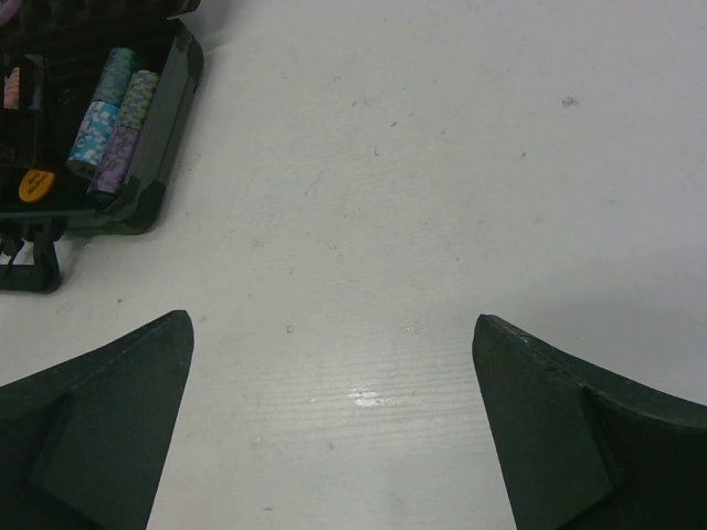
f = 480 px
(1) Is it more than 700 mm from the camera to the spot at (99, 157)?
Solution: no
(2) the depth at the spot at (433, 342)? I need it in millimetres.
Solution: approx. 315 mm
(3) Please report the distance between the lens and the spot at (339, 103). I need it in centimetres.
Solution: approx. 42.0 cm
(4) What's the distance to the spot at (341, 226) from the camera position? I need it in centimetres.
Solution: approx. 37.1 cm
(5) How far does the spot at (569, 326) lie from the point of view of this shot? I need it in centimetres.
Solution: approx. 29.3 cm
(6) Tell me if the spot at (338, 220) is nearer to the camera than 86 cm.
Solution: yes
